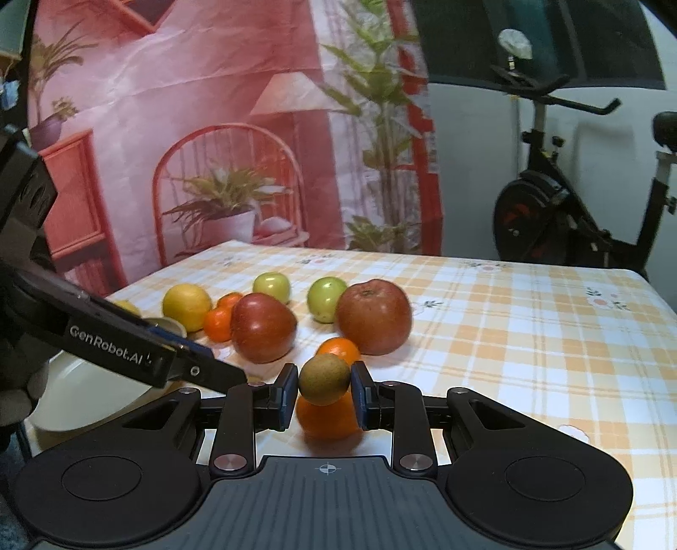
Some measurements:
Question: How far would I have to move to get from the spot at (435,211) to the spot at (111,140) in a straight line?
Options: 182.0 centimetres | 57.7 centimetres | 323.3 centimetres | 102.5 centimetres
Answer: 102.5 centimetres

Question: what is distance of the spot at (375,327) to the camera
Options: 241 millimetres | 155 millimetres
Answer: 241 millimetres

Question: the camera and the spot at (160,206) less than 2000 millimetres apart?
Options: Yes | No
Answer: Yes

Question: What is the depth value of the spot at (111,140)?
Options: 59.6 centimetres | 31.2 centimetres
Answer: 59.6 centimetres

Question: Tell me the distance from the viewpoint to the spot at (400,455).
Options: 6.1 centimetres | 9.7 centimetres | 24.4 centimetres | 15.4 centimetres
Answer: 6.1 centimetres

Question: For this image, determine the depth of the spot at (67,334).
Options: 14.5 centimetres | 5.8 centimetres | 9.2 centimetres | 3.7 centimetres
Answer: 9.2 centimetres

